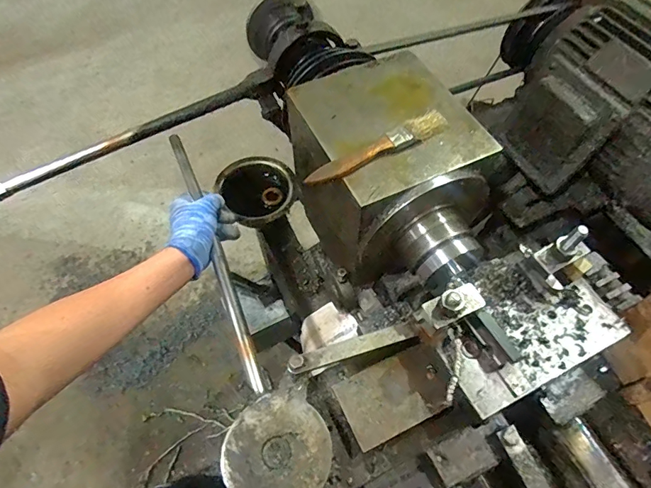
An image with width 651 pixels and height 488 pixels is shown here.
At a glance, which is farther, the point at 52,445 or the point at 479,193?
the point at 52,445

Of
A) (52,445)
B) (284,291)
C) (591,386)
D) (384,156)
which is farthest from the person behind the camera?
(52,445)

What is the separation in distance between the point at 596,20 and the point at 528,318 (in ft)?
1.355

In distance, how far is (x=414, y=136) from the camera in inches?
15.57

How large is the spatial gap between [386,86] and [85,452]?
133.8 cm

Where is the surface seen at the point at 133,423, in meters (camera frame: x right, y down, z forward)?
(-0.575, 0.539, 1.246)

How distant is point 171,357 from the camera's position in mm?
1344

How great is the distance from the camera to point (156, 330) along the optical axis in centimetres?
139.4

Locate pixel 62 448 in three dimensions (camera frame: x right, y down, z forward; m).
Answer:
(-0.771, 0.600, 1.218)

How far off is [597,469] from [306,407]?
0.967 ft

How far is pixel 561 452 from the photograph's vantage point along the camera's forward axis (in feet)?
1.423

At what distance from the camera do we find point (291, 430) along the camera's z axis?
0.392 m

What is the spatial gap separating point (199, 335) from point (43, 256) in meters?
0.729

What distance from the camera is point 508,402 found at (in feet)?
1.220

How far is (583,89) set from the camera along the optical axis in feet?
1.622

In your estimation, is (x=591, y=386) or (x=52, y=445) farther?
(x=52, y=445)

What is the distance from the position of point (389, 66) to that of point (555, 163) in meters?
0.253

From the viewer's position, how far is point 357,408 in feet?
1.346

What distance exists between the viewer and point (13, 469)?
1.182 metres

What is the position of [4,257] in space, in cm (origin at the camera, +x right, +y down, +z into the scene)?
(-120.3, 4.9, 155.7)

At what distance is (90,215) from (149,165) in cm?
31.0

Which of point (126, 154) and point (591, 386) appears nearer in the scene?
point (591, 386)

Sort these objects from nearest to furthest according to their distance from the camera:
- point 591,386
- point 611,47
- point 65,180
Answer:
point 591,386 → point 611,47 → point 65,180
